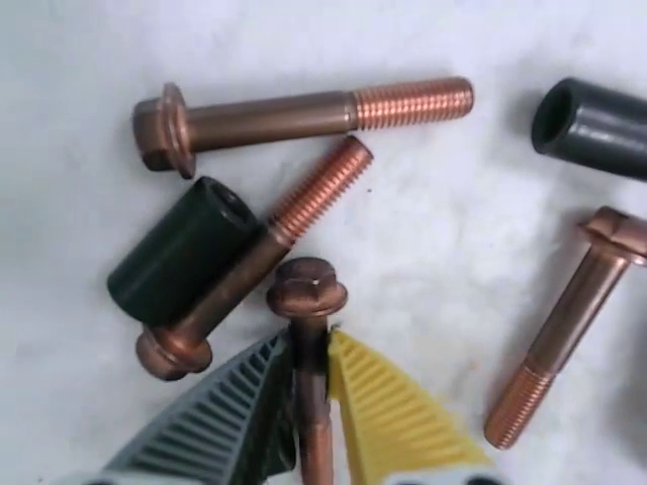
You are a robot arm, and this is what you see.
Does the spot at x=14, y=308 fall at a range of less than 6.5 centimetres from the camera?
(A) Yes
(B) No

(B)

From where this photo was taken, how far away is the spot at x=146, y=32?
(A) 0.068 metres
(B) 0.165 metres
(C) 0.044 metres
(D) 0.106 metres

(D)

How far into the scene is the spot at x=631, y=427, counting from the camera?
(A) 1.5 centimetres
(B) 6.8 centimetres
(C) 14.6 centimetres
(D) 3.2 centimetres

(C)

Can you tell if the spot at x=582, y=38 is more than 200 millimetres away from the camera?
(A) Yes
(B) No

(B)

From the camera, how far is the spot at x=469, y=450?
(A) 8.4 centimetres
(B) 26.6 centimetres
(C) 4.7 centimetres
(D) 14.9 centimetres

(A)

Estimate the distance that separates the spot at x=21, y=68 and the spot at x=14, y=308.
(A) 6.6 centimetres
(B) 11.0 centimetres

(A)

